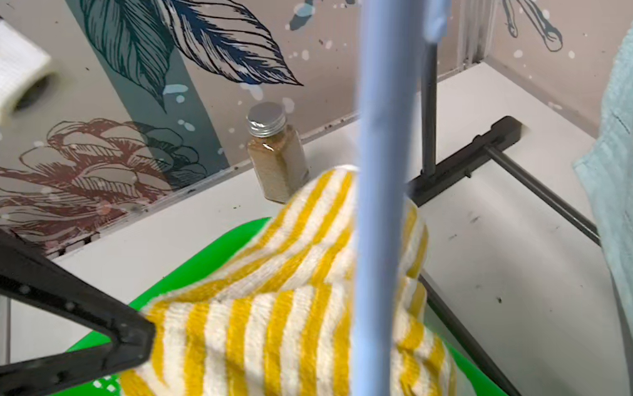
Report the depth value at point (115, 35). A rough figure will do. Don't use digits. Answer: five hundred ten millimetres
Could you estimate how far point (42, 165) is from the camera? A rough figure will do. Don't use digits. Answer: five hundred sixty-seven millimetres
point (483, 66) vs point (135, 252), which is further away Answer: point (483, 66)
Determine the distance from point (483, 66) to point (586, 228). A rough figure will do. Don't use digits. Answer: three hundred twenty-eight millimetres
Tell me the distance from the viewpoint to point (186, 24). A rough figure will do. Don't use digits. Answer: five hundred thirty-one millimetres
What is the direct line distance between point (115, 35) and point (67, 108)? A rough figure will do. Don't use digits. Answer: one hundred millimetres
